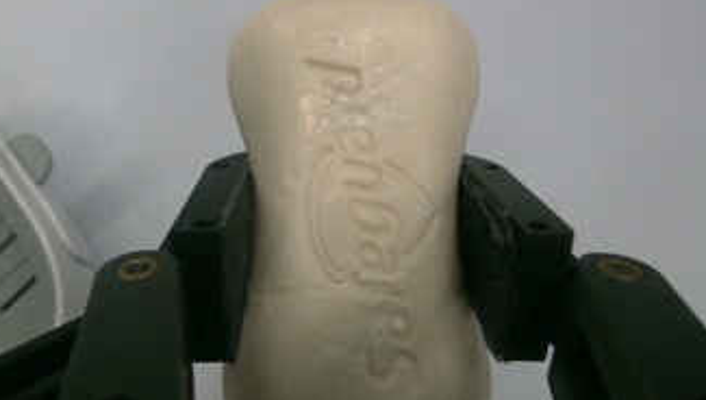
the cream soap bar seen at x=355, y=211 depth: 3 in
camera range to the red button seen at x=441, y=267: not in view
